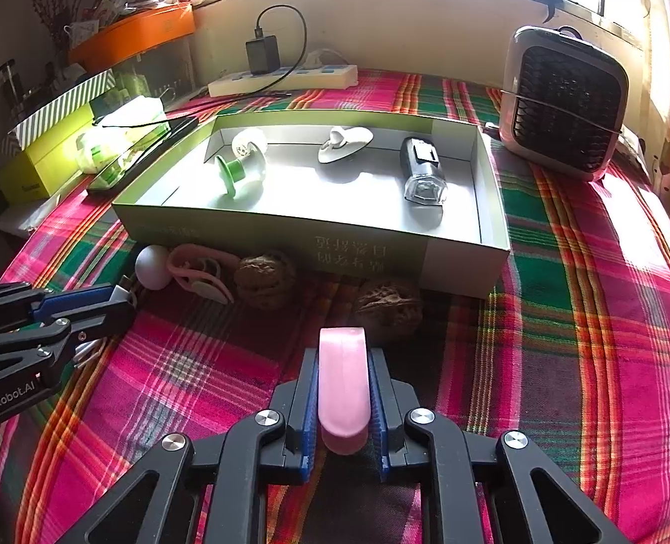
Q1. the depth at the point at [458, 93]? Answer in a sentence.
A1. It's roughly 38.3 cm from the lens.

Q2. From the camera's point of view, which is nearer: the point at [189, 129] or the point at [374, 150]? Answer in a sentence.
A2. That's the point at [374, 150].

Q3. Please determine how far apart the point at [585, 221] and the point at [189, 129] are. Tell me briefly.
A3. Best guess: 43.6 cm.

